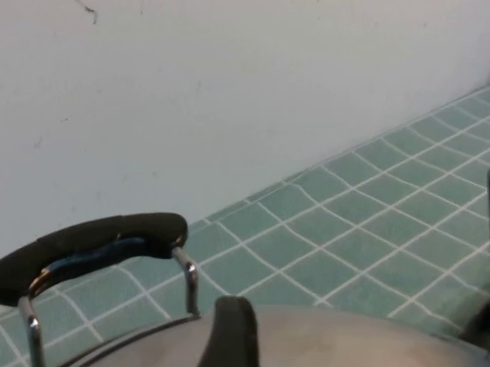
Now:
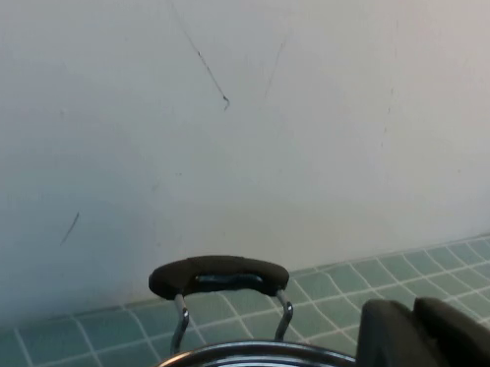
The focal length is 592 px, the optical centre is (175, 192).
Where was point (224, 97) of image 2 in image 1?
[88, 9]
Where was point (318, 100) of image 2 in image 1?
out of view
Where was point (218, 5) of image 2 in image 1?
out of view
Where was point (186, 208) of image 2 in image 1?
[92, 158]
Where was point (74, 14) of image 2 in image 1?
out of view
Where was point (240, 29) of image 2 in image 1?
out of view
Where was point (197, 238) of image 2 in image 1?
[120, 189]
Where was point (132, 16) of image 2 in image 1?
out of view
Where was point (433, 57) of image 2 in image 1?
out of view
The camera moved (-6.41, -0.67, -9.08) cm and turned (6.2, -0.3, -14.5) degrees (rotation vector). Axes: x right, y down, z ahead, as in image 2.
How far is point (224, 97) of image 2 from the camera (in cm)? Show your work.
In image 1: (88, 9)
Lens distortion: small
With the camera's turn undone = (88, 9) rotated by (-6.2, 0.3, 14.5) degrees = (133, 62)
Parallax in x = 133 − 224 = -91 px
Pixels from centre = 133 − 175 = -42 px
Depth = (focal length × move right − pixels from centre × move ahead) ÷ parallax = (592 × (-6.41) − (-42) × (-9.08)) ÷ (-91) = (-3794.72 − 381.36) ÷ (-91) = -4176.08 ÷ (-91) = 45.9 cm
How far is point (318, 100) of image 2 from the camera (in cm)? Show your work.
In image 1: out of view, so can't triangulate
Estimated depth ≈ 50.2 cm
